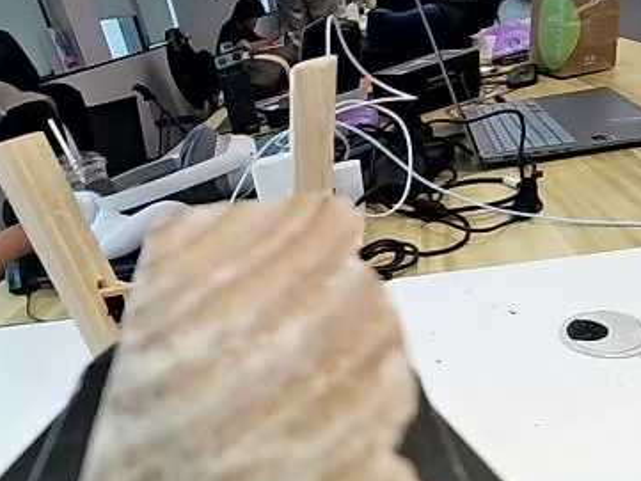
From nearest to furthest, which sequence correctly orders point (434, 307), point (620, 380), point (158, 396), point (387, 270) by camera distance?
point (158, 396), point (620, 380), point (434, 307), point (387, 270)

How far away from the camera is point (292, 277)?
0.075 m

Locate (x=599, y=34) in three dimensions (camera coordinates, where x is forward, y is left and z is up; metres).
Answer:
(1.215, -0.544, 0.400)

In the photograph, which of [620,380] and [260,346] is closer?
[260,346]

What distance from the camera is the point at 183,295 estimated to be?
0.236ft

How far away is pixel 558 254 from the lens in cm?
54.1

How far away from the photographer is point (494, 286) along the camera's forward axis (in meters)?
0.489

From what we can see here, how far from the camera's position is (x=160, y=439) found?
60mm

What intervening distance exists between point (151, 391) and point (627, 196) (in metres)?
0.676

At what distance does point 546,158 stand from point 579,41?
0.554 metres

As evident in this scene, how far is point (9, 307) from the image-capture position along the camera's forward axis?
0.635 metres

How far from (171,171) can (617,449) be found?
2.002ft

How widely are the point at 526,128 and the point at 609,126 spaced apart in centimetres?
10.7

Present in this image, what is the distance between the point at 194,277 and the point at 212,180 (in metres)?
0.692

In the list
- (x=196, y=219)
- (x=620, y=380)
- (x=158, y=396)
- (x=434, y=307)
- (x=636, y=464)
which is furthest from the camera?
(x=434, y=307)

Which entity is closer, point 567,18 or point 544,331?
point 544,331

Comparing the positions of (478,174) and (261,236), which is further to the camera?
(478,174)

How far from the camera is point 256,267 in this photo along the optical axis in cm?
7.6

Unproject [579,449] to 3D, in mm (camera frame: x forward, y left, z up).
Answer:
(315, -145, -119)

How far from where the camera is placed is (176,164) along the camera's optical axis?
754 mm

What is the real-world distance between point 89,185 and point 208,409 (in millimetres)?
753

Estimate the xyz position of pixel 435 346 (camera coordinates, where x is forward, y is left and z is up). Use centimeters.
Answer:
(41.9, -8.7, -8.2)

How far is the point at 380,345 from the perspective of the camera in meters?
0.075
